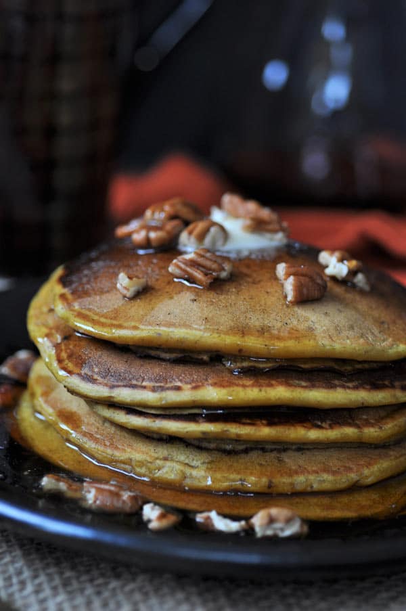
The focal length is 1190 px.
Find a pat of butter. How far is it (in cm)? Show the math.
Location: (244, 237)
Endpoints: (210, 217), (279, 247)
Apparent span = sqrt((279 - 210)^2 + (247 - 217)^2) = 75 px
Physical span ≈ 2.3 cm
Distance = focal length * physical span / apparent span = 1190 * 2.3 / 75 = 36.5 cm
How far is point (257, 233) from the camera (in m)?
0.365
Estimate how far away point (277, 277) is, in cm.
34.0
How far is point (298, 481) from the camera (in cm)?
31.2
